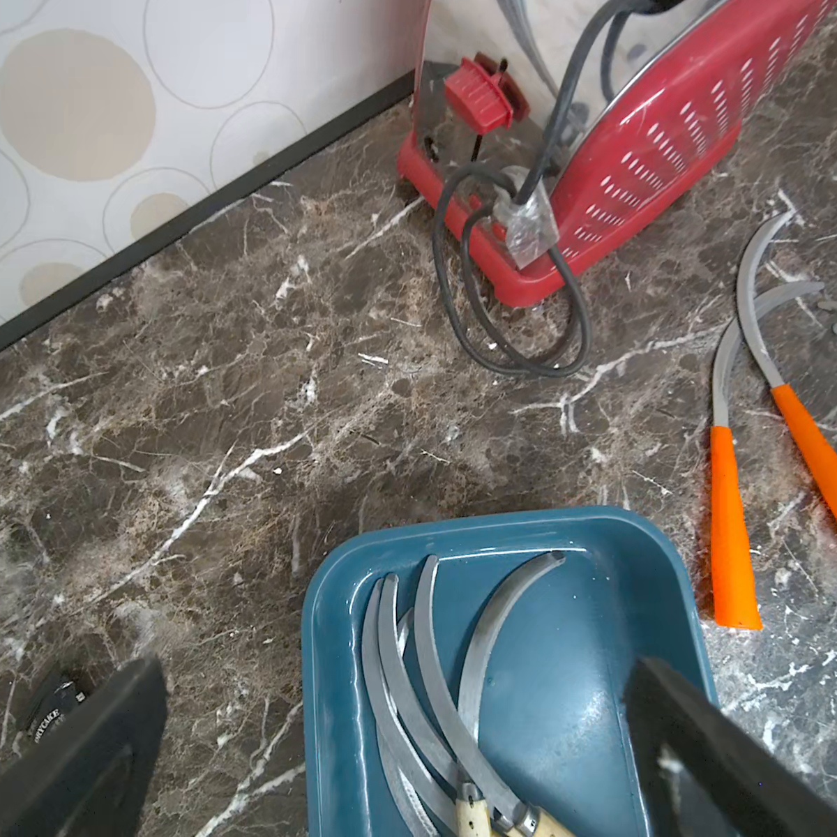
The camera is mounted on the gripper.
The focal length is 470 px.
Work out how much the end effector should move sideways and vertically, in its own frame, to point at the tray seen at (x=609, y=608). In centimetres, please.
Right: 16.1 centimetres; down: 19.3 centimetres.

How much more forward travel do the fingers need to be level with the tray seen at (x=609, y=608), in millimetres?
193 millimetres.

